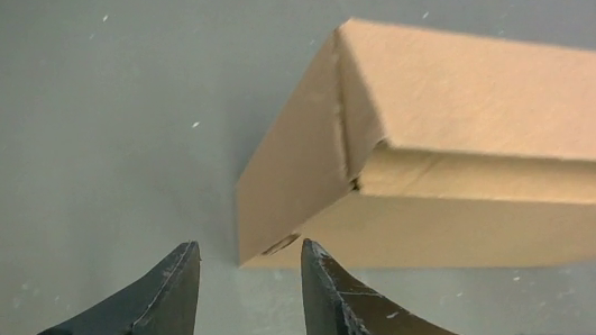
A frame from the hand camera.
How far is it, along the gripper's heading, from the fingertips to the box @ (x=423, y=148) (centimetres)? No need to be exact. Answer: Approximately 1 cm
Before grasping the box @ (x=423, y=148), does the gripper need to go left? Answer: No
